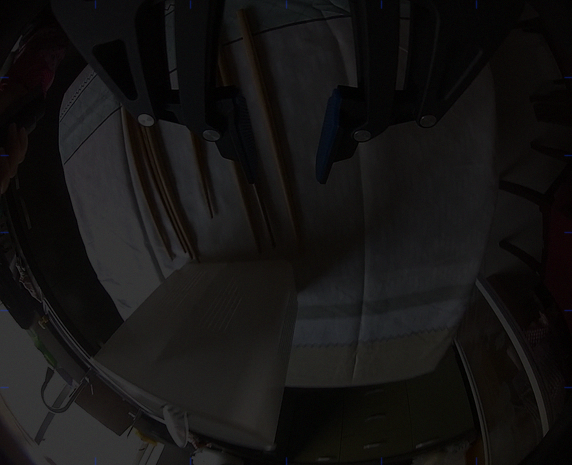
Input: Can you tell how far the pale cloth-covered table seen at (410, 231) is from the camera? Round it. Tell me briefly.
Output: Estimated at 0.18 m.
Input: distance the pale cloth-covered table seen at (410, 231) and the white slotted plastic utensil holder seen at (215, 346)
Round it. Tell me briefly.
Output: ~0.18 m
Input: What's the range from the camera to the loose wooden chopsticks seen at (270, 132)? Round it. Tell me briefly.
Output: The depth is 0.16 m.
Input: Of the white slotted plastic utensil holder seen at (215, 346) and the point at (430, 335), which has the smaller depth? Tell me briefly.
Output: It's the white slotted plastic utensil holder seen at (215, 346).
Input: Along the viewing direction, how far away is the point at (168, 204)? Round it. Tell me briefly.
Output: The depth is 0.21 m.
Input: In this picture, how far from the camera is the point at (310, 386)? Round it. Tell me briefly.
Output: The camera is 0.31 m from the point at (310, 386).
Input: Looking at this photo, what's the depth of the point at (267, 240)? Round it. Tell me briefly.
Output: It's about 0.21 m away.
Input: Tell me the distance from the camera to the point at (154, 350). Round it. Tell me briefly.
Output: Around 0.11 m.
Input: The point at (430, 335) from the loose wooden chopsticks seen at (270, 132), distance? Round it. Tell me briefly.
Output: Just about 0.31 m.
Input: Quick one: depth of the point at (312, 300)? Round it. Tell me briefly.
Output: About 0.23 m.
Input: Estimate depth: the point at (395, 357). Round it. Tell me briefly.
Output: About 0.25 m from the camera.
